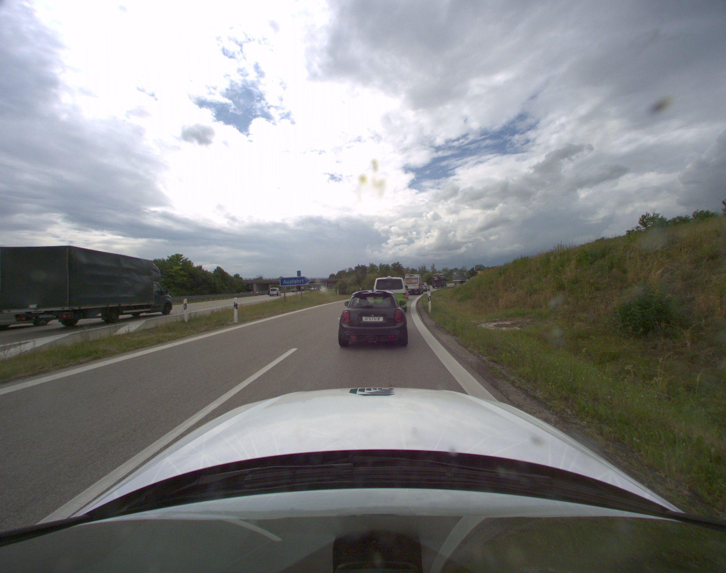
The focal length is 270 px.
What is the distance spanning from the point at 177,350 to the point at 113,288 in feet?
32.1

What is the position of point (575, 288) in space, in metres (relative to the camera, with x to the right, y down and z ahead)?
(7.54, 0.14, 9.88)

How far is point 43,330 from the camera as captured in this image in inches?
450

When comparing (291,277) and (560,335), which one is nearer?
(560,335)

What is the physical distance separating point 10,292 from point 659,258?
68.2ft

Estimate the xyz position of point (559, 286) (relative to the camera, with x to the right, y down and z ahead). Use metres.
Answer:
(7.80, 0.05, 11.05)

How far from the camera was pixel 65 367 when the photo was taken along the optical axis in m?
5.33

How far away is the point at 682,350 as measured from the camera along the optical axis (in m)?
5.22

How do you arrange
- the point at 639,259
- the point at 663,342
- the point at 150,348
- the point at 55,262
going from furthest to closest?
the point at 55,262, the point at 639,259, the point at 150,348, the point at 663,342

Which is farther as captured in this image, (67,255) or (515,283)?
(515,283)

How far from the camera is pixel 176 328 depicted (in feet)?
33.9

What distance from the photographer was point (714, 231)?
7673 millimetres

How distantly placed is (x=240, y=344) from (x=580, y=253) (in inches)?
549

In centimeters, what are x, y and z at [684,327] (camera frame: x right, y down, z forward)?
(655, 88, 563)

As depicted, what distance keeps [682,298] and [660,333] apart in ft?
4.68

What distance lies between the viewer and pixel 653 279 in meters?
7.50

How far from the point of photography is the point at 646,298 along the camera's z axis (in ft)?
20.2

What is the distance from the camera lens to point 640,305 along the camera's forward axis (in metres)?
6.22

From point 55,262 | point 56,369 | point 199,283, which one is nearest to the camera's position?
point 56,369

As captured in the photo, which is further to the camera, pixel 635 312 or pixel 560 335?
pixel 560 335

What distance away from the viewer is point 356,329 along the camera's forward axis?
649 cm

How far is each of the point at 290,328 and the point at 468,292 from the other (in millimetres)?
18290

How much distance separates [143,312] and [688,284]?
2214 centimetres
